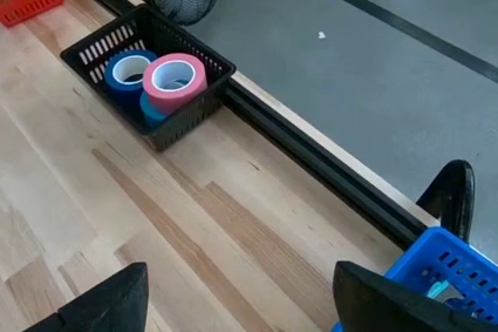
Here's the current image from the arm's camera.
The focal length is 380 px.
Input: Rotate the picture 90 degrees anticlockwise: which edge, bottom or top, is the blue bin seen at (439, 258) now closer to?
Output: Top
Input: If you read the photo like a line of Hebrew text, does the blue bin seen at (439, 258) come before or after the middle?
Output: Before
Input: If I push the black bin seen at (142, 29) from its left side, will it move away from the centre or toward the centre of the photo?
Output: Toward the centre
